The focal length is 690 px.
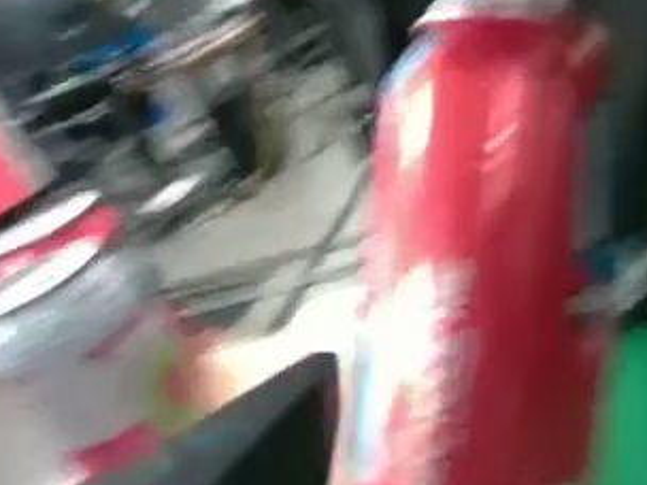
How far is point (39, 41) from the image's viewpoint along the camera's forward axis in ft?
13.091

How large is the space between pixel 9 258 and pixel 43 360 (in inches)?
4.56

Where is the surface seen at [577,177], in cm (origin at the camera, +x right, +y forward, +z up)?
(5.3, 13.8, 1.4)

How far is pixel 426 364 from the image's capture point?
145 millimetres

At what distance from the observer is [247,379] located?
0.410m

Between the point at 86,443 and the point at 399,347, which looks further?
the point at 86,443

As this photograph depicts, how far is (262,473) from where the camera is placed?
0.253ft

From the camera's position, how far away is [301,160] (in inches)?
174.97

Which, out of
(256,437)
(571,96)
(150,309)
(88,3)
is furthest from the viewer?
(88,3)

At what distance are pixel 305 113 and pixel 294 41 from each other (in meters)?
0.720

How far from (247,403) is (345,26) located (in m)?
0.137

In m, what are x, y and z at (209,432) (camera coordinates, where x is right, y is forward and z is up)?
(-0.012, 0.080, -0.021)

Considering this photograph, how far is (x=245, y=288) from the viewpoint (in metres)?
3.104

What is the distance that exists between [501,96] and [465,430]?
70mm

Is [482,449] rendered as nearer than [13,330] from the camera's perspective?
Yes

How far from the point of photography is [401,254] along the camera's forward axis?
153 mm

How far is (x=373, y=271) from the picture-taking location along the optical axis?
0.535 feet

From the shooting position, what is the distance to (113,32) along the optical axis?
13.440ft

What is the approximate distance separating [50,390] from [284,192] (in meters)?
3.770

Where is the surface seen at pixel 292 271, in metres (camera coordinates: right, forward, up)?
(-0.118, 3.040, -0.125)

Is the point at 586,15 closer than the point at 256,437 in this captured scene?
No

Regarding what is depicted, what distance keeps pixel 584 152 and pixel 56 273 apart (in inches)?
8.98

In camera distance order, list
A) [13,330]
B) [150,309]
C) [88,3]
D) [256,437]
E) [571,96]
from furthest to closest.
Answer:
[88,3]
[150,309]
[13,330]
[571,96]
[256,437]
